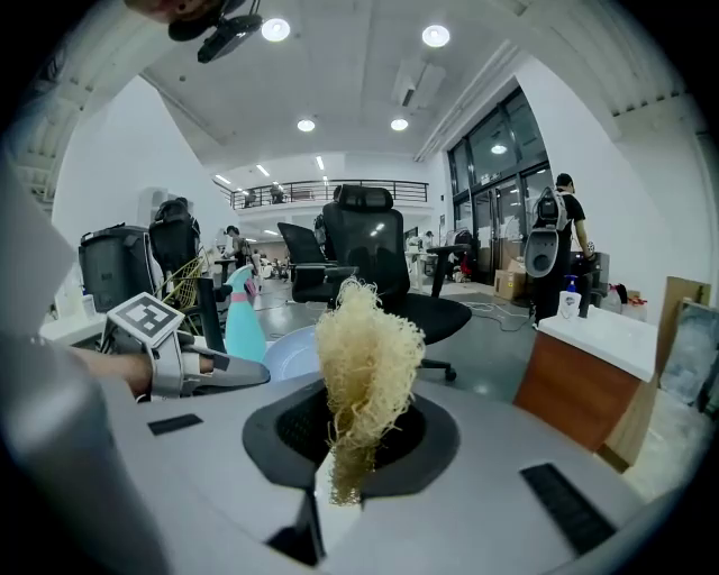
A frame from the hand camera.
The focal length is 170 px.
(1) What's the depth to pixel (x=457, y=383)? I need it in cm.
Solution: About 77.3 centimetres from the camera.
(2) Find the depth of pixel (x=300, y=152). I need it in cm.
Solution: I'd estimate 467.0 centimetres.
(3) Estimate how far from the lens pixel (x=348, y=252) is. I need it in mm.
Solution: Somewhere near 892 millimetres.
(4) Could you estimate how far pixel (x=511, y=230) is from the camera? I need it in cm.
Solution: Maybe 265.6 centimetres.
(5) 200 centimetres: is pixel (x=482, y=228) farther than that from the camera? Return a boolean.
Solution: true
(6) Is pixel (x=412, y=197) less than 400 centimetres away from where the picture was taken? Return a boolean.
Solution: false
